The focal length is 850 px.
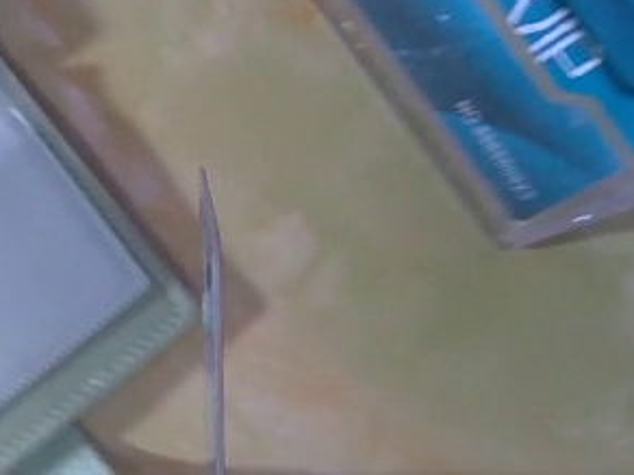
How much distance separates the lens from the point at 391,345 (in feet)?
0.694

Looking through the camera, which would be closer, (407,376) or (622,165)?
(622,165)

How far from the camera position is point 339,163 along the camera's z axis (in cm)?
21.0

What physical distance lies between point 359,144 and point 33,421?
10.3 cm

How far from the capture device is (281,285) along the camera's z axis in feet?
0.680

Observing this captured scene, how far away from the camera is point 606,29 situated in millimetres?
179

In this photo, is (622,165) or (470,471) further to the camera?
(470,471)

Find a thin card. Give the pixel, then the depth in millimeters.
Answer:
(216,393), 205 millimeters

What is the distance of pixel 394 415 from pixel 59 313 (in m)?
0.085

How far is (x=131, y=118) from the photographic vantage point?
0.202m

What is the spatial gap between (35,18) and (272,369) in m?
0.102

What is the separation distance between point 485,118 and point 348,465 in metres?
0.089

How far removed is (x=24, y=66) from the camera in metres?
0.198

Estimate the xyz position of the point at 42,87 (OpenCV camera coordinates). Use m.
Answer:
(-0.066, -0.036, 0.199)

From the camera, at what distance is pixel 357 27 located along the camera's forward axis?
8.16 inches

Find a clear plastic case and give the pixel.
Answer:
(550, 24)

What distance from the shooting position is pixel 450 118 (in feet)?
0.671

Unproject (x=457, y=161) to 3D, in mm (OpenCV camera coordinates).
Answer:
(33, -18, 211)
